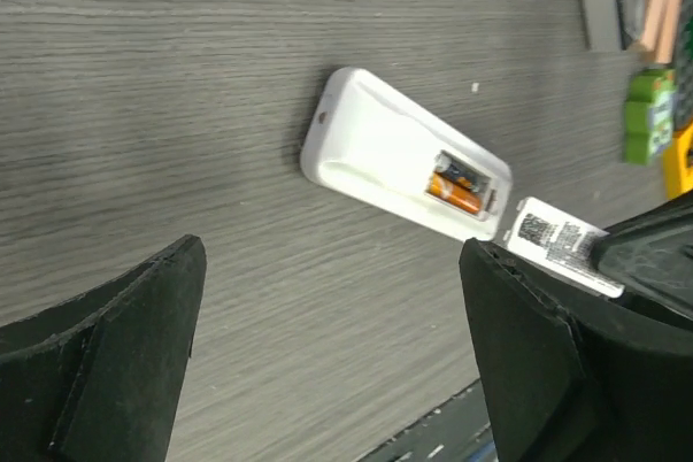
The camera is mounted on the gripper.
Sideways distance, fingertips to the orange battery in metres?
Right: 0.049m.
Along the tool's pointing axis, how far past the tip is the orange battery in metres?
0.069m.
